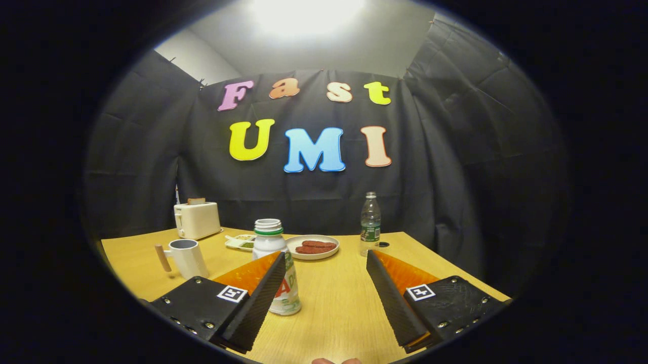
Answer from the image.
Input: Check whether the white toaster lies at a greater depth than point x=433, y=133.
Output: Nope
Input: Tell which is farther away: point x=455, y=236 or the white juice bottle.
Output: Point x=455, y=236
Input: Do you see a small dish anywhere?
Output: Yep
